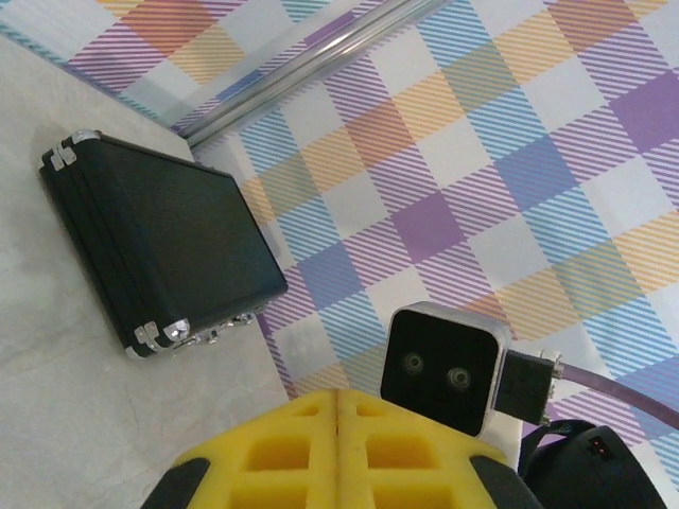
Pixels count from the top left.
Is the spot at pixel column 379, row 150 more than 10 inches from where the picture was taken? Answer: Yes.
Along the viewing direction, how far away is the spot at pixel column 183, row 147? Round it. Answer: 27 inches.
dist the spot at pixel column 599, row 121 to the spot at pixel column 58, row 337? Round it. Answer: 28 inches.
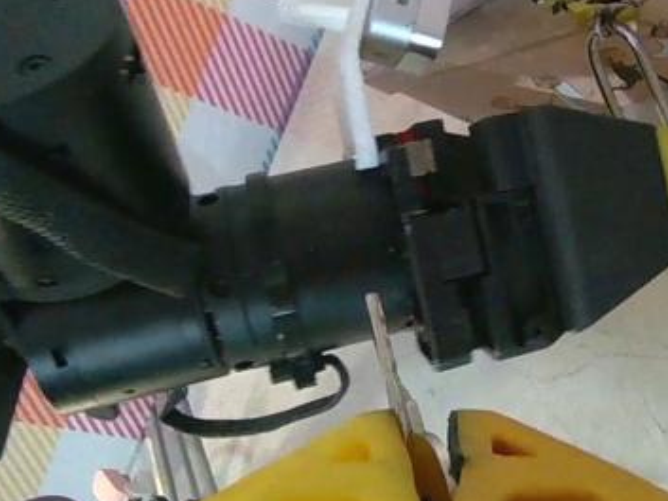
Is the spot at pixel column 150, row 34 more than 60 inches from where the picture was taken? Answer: No.
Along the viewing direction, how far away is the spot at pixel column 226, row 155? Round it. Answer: 29 inches.
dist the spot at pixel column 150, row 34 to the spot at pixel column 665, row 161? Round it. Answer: 24 inches.
